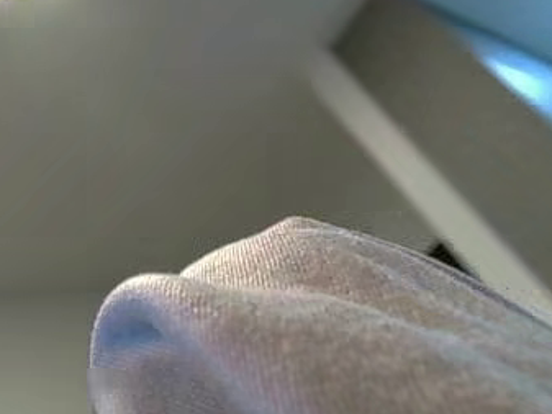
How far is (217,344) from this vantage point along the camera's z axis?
0.076m

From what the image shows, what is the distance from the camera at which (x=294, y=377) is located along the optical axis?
7.4 cm

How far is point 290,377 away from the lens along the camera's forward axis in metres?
0.074

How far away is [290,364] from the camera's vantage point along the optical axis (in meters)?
0.074

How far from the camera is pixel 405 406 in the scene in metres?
0.078

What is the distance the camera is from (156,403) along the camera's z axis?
85 mm

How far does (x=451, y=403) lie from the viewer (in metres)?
0.079
